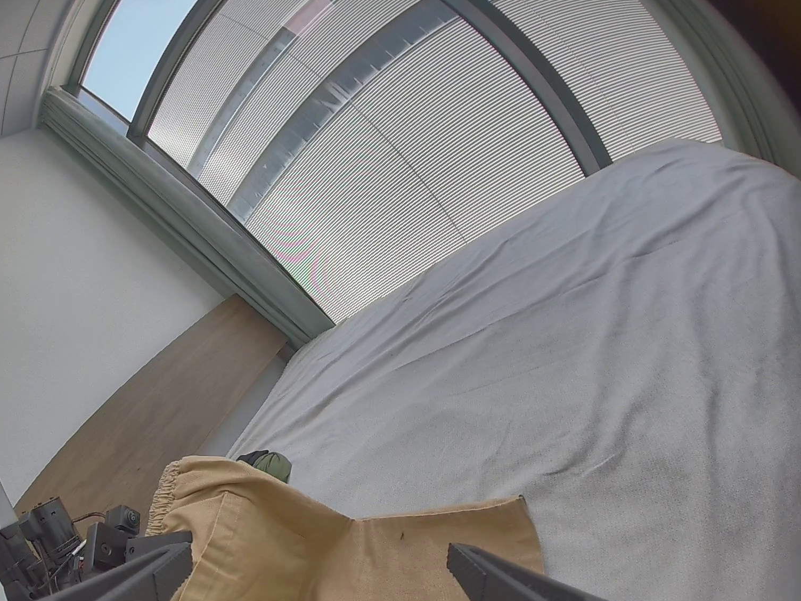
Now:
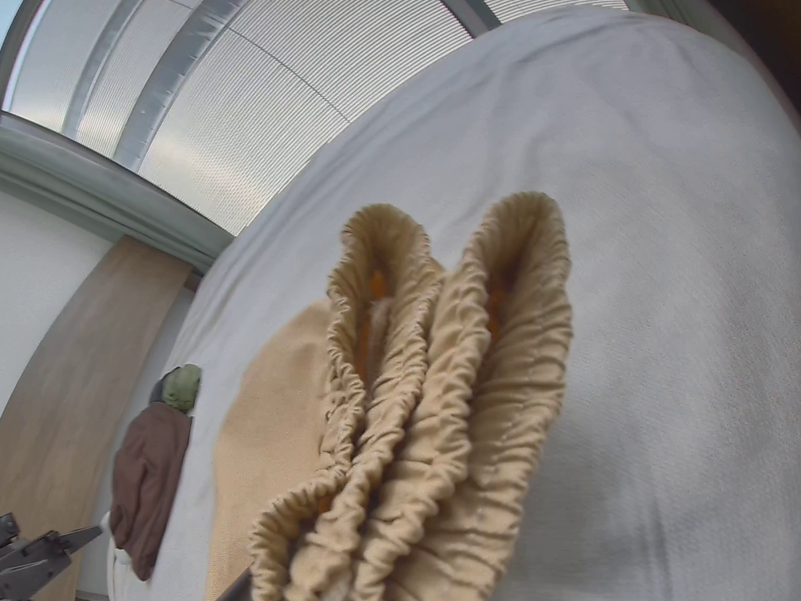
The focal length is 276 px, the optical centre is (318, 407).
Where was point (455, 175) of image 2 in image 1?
[563, 409]
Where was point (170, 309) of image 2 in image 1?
[260, 373]
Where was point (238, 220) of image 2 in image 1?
[341, 311]
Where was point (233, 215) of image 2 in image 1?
[337, 304]
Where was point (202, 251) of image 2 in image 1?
[301, 329]
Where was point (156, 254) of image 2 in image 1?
[259, 319]
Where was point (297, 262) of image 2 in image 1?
[408, 415]
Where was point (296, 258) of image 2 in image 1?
[407, 409]
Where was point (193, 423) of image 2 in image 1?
hidden
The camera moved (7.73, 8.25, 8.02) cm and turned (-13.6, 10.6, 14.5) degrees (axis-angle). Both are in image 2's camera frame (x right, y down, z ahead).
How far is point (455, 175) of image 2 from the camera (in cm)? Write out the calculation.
Same point in image 1: (563, 409)
Lens distortion: too large to triangulate
Depth ≈ 17.5 cm
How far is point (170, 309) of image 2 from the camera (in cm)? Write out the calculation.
Same point in image 1: (260, 373)
Lens distortion: too large to triangulate
Depth ≈ 112.9 cm
